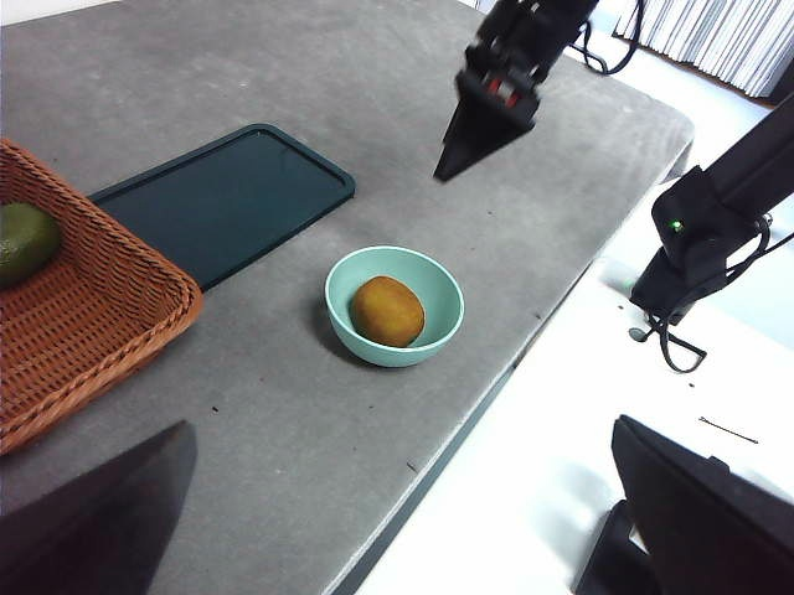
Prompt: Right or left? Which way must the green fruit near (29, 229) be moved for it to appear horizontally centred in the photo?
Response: right

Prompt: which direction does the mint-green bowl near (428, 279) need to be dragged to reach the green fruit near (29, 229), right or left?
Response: left

